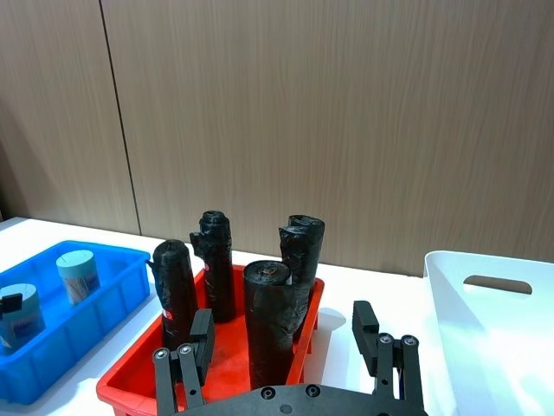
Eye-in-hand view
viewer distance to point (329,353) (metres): 0.441
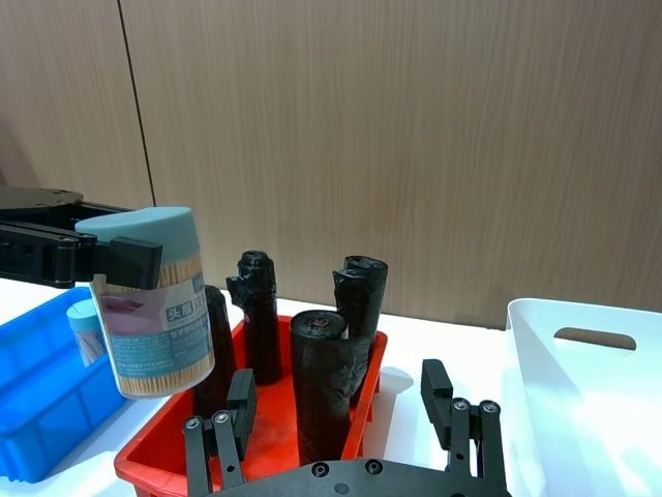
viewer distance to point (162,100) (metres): 0.637
